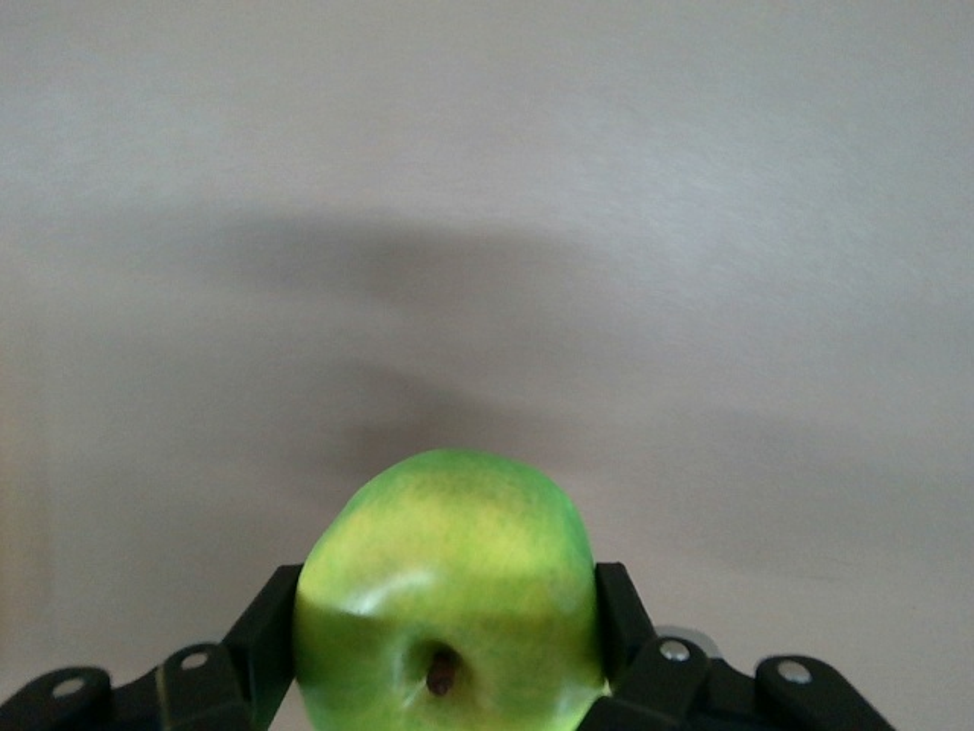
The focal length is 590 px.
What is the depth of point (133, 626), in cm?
34.6
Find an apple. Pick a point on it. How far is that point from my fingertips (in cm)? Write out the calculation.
Where the fingertips would meet: pixel (451, 582), depth ≈ 16.4 cm
Apple: pixel (445, 602), depth ≈ 12.4 cm
Ahead = object depth - fingertip depth = 12.4 - 16.4 = -4.0 cm
Right of the fingertips ≈ 0.1 cm
Down from the fingertips ≈ -1.0 cm
Distance = √(ahead² + right² + down²) = √((-4.0)² + 0.1² + (-1.0)²) = 4.1 cm
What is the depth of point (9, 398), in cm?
31.9
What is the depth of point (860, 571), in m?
0.30
